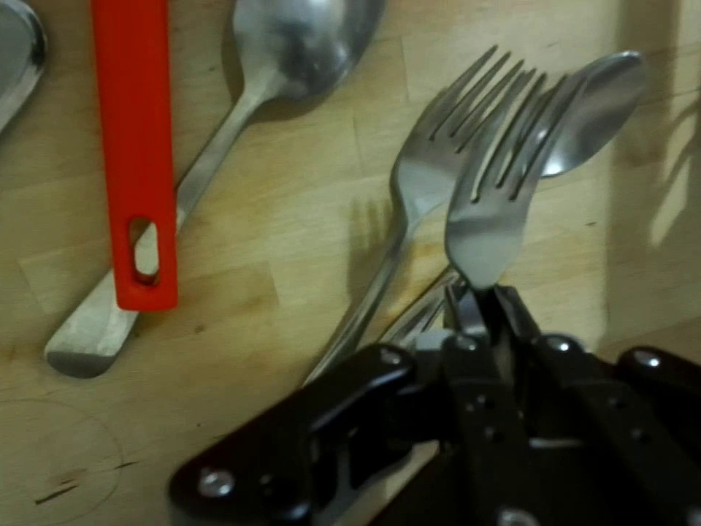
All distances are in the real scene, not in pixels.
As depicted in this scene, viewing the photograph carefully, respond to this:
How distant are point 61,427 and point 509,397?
194 mm

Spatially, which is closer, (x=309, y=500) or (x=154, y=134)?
(x=309, y=500)

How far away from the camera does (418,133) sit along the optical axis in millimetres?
198

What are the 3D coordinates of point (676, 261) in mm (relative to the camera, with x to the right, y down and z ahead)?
(161, -1, 257)

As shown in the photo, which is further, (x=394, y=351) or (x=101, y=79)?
(x=101, y=79)

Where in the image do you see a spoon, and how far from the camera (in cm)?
(599,109), 19.5 cm

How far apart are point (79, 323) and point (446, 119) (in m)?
0.153

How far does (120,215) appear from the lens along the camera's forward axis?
0.178 meters

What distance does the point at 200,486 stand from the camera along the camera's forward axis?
0.278 ft

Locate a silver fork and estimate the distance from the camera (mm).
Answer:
(490, 220), 165 mm

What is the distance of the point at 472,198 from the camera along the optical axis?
163 mm

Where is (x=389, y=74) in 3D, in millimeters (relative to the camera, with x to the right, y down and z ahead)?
(14, -67, 189)

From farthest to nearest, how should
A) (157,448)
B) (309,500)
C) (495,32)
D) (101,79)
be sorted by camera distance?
1. (157,448)
2. (495,32)
3. (101,79)
4. (309,500)

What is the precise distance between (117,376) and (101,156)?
0.289 feet

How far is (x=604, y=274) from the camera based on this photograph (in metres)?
0.250

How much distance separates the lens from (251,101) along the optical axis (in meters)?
0.175

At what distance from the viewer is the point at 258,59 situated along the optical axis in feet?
0.558

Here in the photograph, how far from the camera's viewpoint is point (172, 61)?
173mm

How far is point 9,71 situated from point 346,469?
14.7 centimetres
